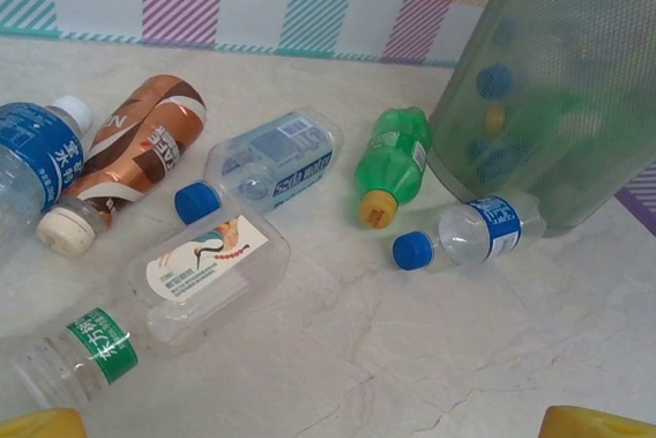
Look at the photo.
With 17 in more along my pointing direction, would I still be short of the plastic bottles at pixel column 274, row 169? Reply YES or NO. NO
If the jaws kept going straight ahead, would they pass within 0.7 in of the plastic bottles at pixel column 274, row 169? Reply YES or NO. NO
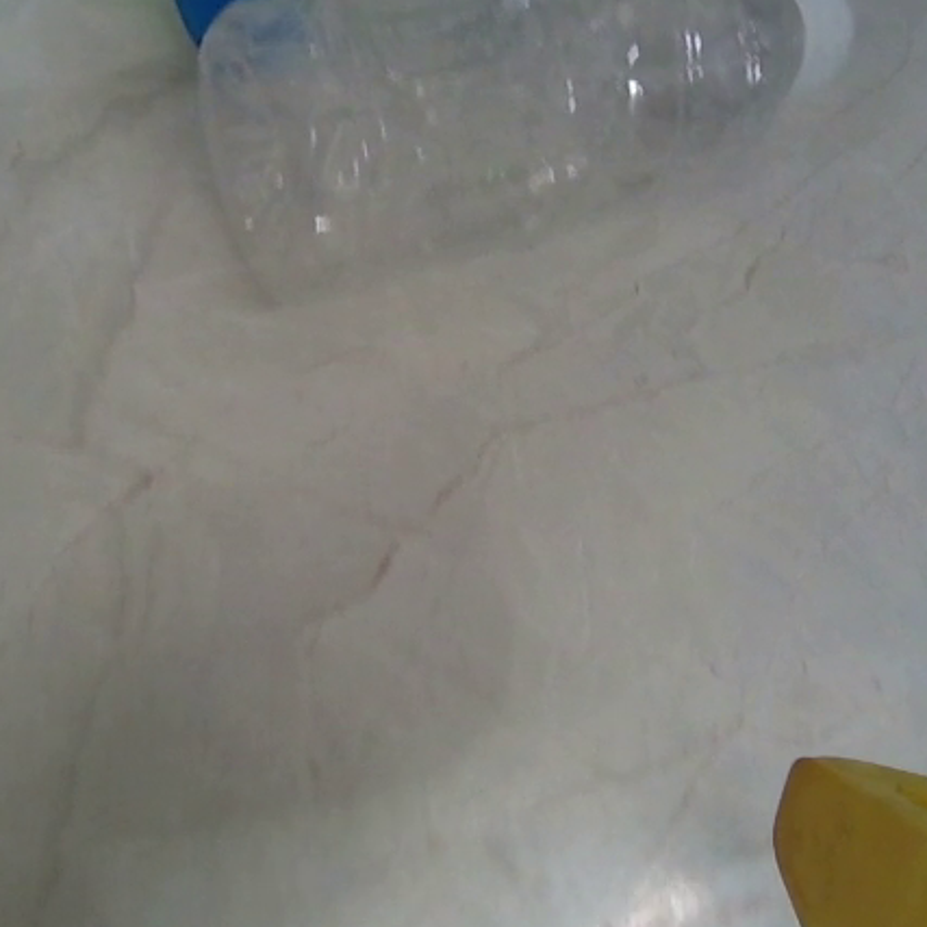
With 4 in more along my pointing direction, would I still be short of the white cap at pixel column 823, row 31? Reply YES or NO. YES
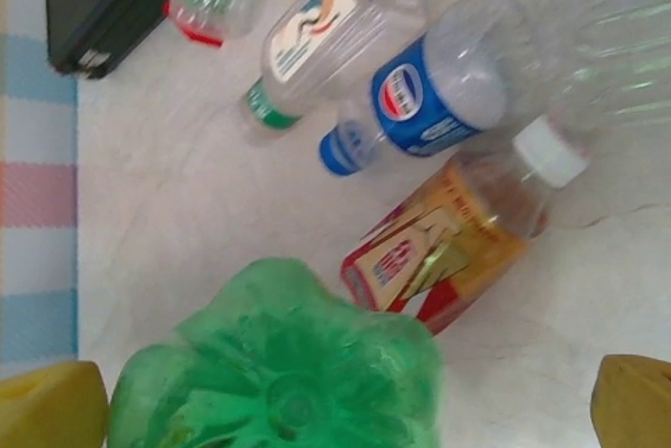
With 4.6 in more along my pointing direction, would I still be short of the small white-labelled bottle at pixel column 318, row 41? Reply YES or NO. YES
